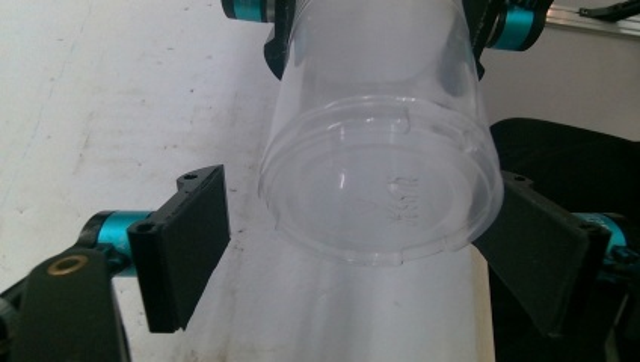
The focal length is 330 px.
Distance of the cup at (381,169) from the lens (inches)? 2.8 in
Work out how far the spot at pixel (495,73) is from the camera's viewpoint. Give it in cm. 91.5 cm
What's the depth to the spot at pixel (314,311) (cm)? 18.9 cm
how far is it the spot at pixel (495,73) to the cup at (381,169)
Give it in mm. 1016 mm
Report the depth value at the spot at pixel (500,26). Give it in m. 0.112 m
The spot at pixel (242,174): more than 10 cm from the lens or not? yes
